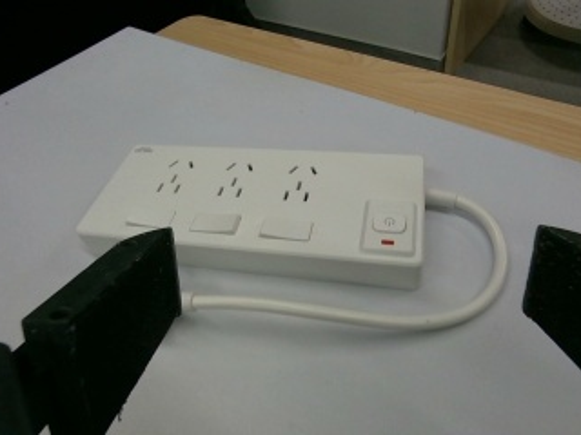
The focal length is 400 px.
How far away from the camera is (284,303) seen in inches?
7.74

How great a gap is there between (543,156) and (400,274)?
0.152 meters

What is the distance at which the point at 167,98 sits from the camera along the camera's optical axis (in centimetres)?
39.5

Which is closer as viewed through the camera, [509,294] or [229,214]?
[509,294]

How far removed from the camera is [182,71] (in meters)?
0.425

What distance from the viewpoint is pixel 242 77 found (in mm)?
399

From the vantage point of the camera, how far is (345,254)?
0.690ft

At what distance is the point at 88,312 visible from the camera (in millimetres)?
65

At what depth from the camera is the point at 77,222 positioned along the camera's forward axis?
0.979ft

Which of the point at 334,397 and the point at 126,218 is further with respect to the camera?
the point at 126,218

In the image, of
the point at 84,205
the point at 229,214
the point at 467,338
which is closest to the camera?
the point at 467,338

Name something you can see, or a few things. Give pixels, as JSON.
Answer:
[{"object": "cord", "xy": [387, 321]}]

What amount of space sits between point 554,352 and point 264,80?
32.6cm

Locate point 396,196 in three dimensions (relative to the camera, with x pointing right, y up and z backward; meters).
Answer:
(0.063, 0.012, -0.230)

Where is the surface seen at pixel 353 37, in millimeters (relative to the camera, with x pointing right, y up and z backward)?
(243, 697, -1502)

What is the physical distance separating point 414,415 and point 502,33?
1791mm

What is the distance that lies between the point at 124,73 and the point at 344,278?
0.361m

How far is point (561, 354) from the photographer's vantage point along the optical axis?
0.592 feet
